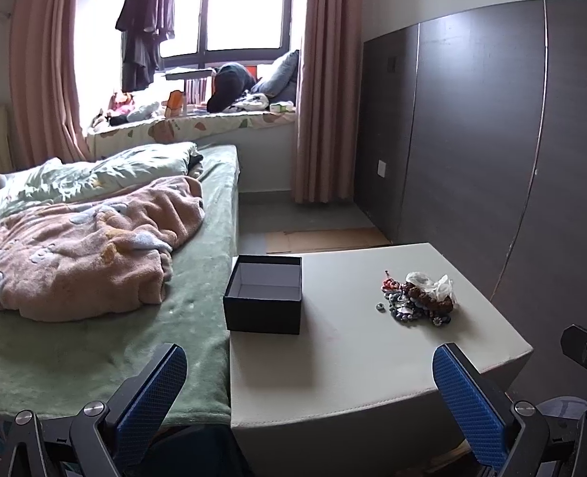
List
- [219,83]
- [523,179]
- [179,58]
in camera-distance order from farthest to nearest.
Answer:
[179,58], [219,83], [523,179]

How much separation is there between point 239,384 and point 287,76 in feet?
6.842

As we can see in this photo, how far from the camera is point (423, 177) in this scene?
120.1 cm

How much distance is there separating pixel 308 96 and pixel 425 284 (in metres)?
1.532

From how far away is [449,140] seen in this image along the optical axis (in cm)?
98.7

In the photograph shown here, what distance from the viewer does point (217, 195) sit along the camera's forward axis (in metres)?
0.907

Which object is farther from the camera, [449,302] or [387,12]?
[387,12]

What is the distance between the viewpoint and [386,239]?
1.605 metres

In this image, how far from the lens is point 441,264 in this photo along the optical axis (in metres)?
0.550

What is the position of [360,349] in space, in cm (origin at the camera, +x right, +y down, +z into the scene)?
(8.8, 14.6, 36.4)

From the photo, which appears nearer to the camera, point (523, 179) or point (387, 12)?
point (523, 179)

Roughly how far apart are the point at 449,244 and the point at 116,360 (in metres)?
1.123

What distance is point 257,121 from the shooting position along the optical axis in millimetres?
1814

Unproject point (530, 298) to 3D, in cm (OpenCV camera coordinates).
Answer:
(67.7, 16.0, 62.9)

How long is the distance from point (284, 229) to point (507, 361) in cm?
146.9

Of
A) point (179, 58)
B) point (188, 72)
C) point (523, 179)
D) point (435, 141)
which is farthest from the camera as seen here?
point (179, 58)

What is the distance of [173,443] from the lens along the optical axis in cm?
25.0

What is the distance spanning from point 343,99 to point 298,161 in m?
0.496

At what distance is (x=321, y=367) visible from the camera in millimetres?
336

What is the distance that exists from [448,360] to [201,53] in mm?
3010

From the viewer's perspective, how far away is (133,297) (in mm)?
412

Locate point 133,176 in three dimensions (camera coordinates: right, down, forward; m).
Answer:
(-0.552, -0.222, 0.899)
